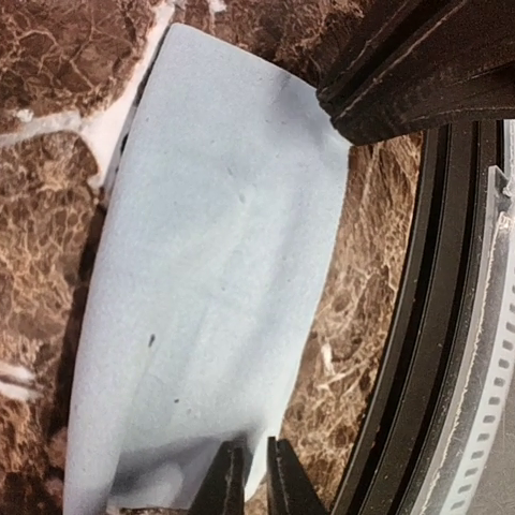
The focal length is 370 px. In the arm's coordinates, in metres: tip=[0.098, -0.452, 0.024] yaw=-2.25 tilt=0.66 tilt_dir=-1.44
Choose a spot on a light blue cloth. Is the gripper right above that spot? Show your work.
Light blue cloth: pixel (221, 225)
Where the gripper would land: (256, 454)
Gap right in the picture ≈ -0.006 m
Gap up in the picture ≈ 0.063 m
Picture right, in the arm's axes = (cos(yaw), sin(yaw)) = (cos(-2.25), sin(-2.25)) = (-0.628, -0.778)
Picture up, in the arm's axes = (-sin(yaw), cos(yaw)) = (0.778, -0.628)
Move = gap right × picture right + gap up × picture up = -0.006 × (-0.628, -0.778) + 0.063 × (0.778, -0.628) = (0.053, -0.035) m
New position = tip + move = (0.098, -0.452) + (0.053, -0.035) = (0.151, -0.487) m
Distance to move = √(0.053² + (-0.035)²) = 0.064 m
Lined up (within 0.02 m)? 0.064 ≥ 0.02, so no
